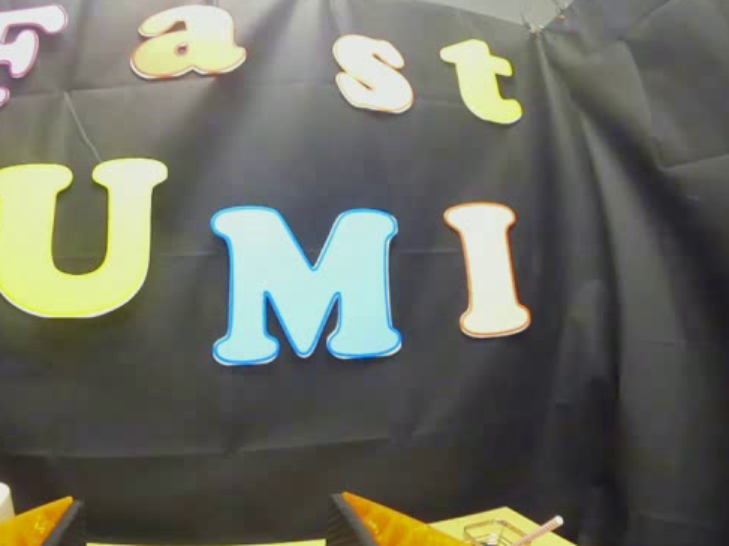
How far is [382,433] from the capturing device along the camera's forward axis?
834mm

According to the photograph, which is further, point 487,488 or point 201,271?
point 487,488

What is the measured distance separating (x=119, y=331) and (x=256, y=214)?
1.067ft

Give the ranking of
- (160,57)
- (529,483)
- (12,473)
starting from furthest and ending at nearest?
(529,483)
(160,57)
(12,473)

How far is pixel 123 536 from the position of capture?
62.4cm

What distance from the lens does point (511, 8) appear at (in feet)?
4.421

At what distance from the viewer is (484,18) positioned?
1246mm

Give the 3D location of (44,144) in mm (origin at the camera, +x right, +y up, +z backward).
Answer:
(-547, 283, -713)

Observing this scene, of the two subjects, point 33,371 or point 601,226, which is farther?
point 601,226

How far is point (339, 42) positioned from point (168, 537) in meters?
1.194

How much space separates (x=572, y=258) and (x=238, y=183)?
77.2cm

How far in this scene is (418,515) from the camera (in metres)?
0.833

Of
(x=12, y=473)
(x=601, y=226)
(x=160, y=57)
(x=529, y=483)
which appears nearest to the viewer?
(x=12, y=473)

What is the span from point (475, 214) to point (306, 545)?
78.5 cm

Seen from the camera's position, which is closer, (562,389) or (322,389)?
(322,389)

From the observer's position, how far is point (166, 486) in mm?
671

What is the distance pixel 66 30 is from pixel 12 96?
0.223 m

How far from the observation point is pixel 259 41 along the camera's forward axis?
93.7cm

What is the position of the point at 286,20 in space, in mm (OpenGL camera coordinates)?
(-127, 664, -981)

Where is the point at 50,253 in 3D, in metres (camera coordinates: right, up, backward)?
(-0.497, 0.045, -0.671)

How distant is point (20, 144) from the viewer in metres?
0.695

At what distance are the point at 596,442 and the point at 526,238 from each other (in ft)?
1.739

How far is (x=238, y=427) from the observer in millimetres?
738
